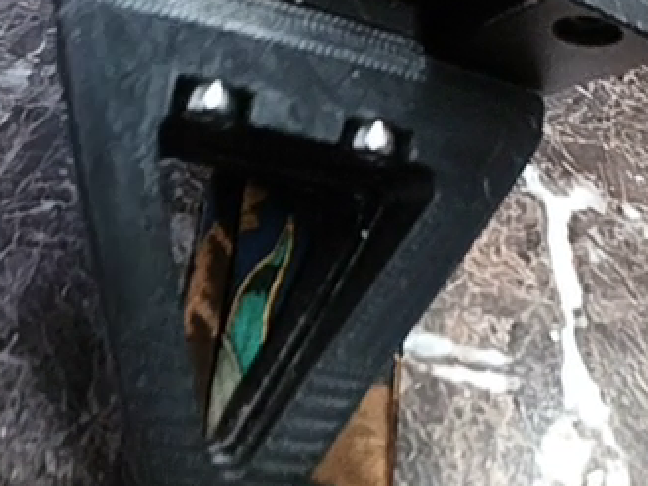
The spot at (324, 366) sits 3.5 in from the camera.
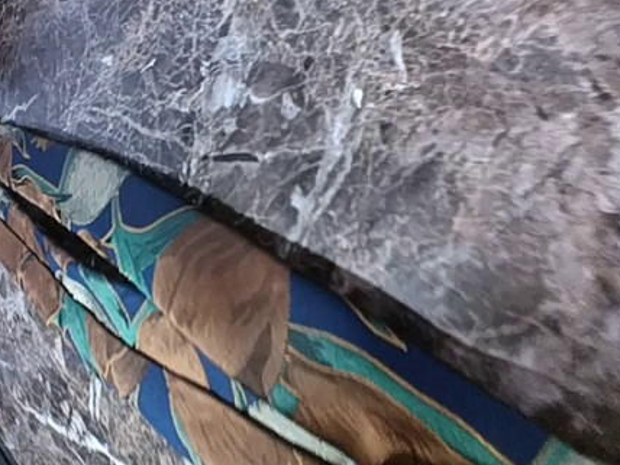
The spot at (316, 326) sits 4.1 in from the camera.
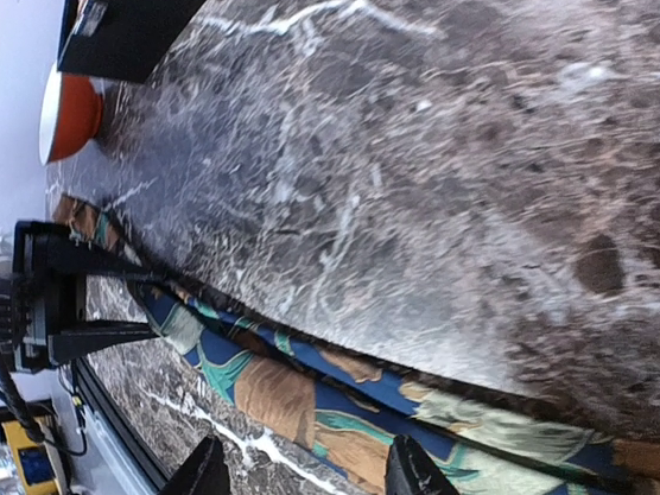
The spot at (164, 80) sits 10.5 in from the camera.
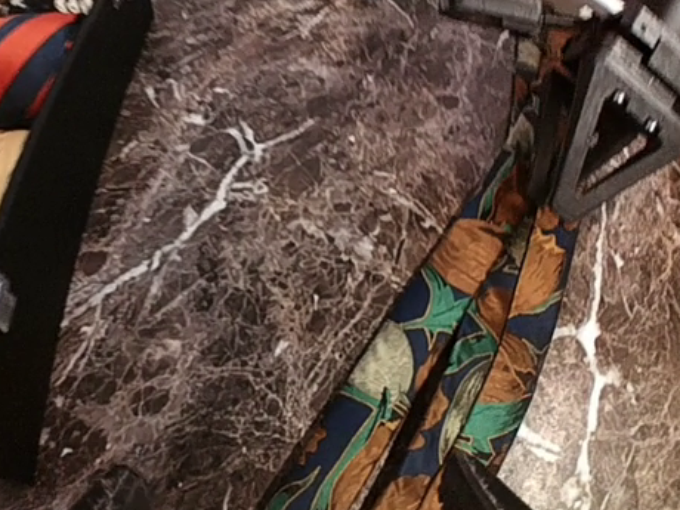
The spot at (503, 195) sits 11.2 in from the camera.
